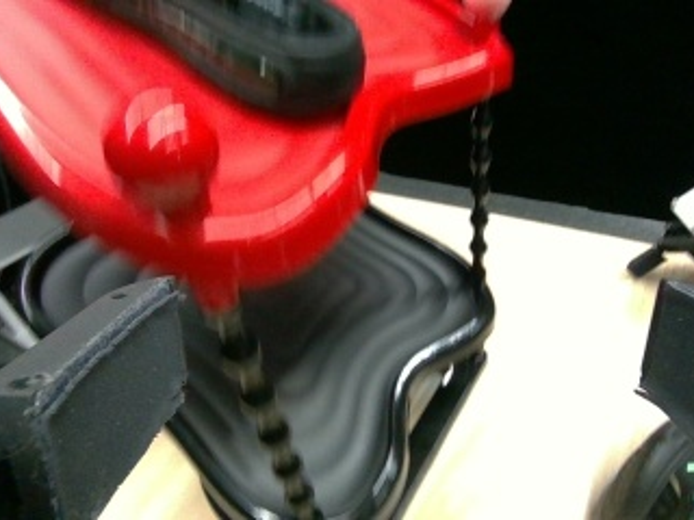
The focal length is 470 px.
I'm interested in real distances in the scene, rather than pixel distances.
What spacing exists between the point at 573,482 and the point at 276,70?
0.39 metres

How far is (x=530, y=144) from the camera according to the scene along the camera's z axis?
1.51 m

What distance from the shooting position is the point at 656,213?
1.43 m

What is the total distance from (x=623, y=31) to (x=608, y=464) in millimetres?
1230

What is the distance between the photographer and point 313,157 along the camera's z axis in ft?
0.65

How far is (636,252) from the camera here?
58.5cm

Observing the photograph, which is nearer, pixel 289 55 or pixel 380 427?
pixel 289 55

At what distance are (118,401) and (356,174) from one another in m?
0.14

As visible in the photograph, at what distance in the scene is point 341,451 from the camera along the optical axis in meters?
0.33

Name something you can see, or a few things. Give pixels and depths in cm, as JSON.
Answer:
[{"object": "black tray", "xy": [345, 347], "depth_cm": 38.3}, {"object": "red tray", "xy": [270, 152], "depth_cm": 19.5}]

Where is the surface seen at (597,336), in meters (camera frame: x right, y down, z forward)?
(0.269, 0.083, 0.491)

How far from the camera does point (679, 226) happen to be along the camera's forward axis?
511 mm

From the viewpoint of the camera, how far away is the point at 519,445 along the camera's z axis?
410mm

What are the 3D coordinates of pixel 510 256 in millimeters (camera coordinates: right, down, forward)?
(218, -4, 617)

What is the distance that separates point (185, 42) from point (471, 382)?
15.13 inches

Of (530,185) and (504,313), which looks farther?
(530,185)

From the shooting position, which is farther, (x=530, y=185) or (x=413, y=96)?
(x=530, y=185)

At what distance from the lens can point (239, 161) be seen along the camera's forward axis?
18.9 cm
